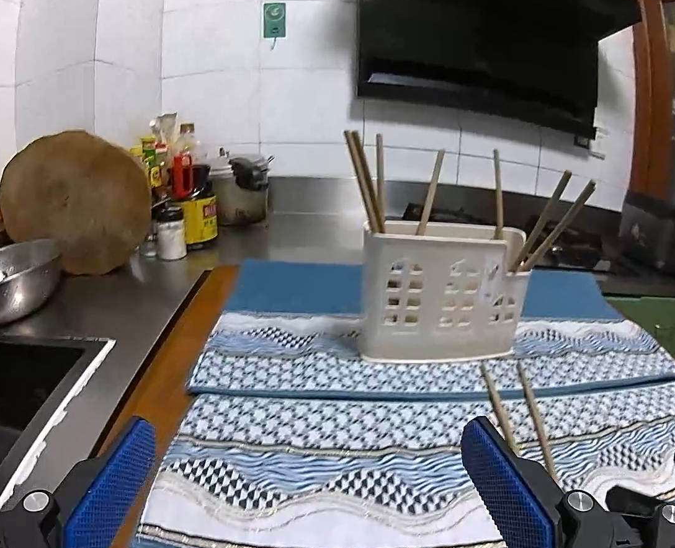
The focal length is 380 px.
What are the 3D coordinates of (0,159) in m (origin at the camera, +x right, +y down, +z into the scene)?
(-0.795, -0.307, 0.622)

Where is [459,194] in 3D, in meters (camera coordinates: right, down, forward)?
(0.413, -0.272, 1.236)

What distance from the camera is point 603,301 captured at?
593mm

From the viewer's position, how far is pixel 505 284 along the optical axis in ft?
1.29

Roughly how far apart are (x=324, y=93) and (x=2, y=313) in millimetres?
1050

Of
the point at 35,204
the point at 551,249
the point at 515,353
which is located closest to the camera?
the point at 515,353

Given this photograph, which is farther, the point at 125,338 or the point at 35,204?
the point at 35,204

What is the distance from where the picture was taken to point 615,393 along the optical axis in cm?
35.7

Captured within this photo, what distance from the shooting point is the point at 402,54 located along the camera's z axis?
1.02 m

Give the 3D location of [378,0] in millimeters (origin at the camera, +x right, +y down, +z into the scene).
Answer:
(139, -838, 944)

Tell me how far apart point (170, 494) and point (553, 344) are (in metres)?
0.48

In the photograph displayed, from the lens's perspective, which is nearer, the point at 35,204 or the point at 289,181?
the point at 35,204

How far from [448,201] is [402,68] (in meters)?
0.46

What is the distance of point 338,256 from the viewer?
32.46 inches

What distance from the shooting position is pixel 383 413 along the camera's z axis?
33.7cm

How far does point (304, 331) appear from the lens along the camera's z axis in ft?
1.53

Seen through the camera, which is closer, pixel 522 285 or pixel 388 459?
pixel 388 459

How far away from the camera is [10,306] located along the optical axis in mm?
458

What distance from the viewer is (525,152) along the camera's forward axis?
1.22 m

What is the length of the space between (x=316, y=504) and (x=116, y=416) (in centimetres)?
23.6

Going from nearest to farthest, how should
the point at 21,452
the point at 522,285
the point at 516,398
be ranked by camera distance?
the point at 21,452
the point at 516,398
the point at 522,285

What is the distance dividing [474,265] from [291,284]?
0.985 feet

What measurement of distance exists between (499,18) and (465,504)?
4.330ft
